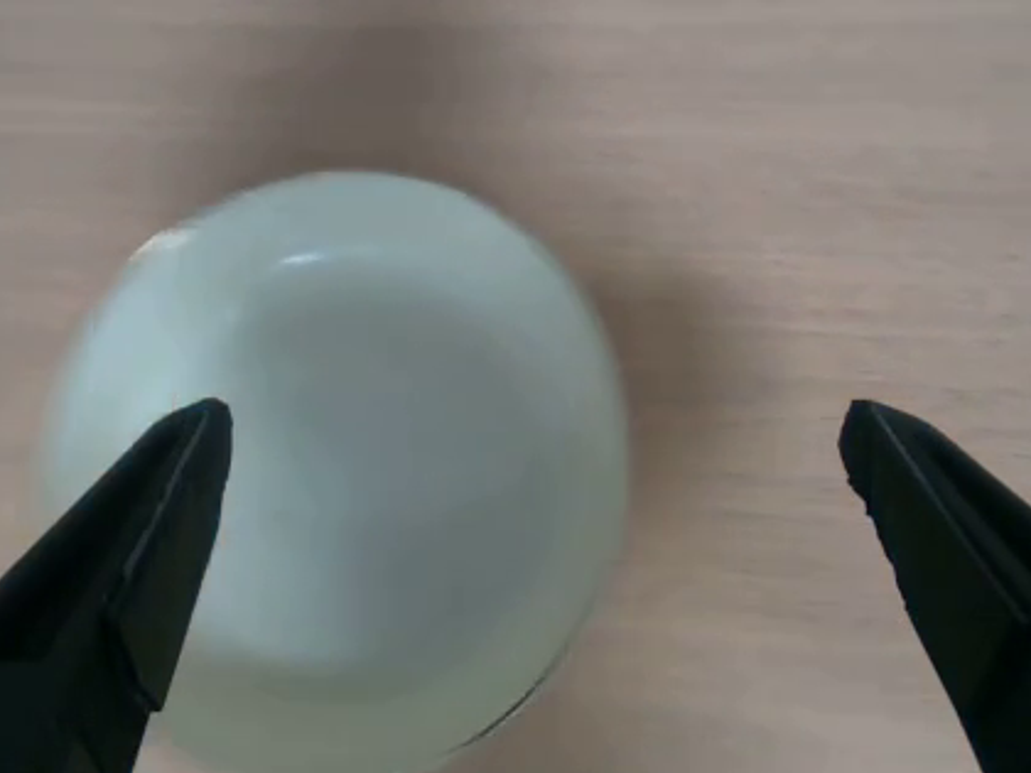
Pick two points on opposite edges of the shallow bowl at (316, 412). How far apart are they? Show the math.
Physical span ≈ 15.1 cm
Edges: (211, 207), (482, 735)
Span in the image = √((482 - 211)² + (735 - 207)²) = 593 px
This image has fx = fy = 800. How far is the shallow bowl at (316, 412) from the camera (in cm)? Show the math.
Distance = focal length × physical span / span in the image = 800 × 15.1 / 593 = 20.4 cm
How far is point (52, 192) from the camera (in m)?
0.259
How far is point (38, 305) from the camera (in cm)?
25.5
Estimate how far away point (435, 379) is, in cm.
21.5
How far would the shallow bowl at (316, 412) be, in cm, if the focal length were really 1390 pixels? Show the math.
Distance = focal length × physical span / span in the image = 1390 × 15.1 / 593 = 35.4 cm
